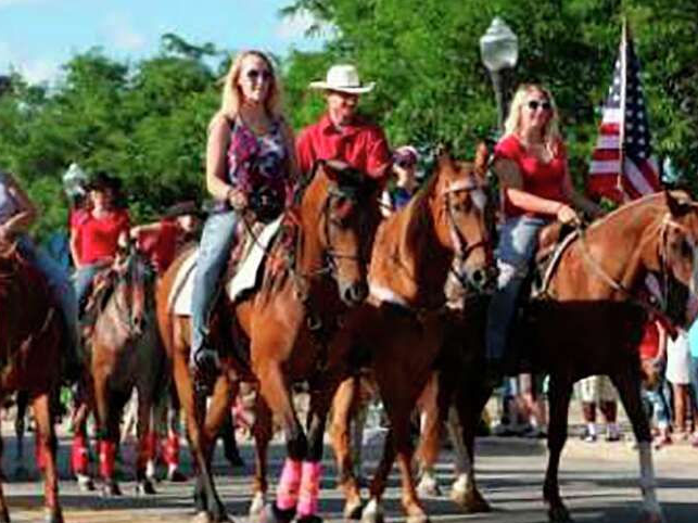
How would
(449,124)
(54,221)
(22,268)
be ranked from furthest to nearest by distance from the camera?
(54,221) → (449,124) → (22,268)

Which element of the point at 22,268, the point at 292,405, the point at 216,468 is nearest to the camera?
the point at 292,405

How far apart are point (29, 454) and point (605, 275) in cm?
1432

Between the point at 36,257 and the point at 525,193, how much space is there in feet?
11.8

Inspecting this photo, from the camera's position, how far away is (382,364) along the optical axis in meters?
12.9

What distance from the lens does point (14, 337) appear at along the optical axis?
1457cm

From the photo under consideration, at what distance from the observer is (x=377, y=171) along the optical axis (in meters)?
12.2

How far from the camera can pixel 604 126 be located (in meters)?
30.1

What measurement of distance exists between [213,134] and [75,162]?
55156 millimetres

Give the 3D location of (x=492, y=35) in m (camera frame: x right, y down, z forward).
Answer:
(1.71, -2.70, 24.61)

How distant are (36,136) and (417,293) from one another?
57.7 meters

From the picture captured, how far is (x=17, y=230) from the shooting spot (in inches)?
582

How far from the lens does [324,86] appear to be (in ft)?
43.3

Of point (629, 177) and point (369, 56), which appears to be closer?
point (629, 177)

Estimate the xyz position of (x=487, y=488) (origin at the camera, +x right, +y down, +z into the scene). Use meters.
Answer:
(1.18, 1.94, 17.49)

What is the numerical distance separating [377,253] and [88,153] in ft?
187

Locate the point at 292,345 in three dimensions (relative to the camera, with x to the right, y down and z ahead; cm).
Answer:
(-34, 50, 1223)

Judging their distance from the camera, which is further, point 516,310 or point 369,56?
point 369,56

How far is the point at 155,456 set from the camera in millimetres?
19633

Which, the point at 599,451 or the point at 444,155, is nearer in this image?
the point at 444,155

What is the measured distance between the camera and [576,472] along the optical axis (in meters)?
20.7

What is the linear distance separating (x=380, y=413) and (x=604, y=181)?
7.54 m

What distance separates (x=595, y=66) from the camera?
130ft
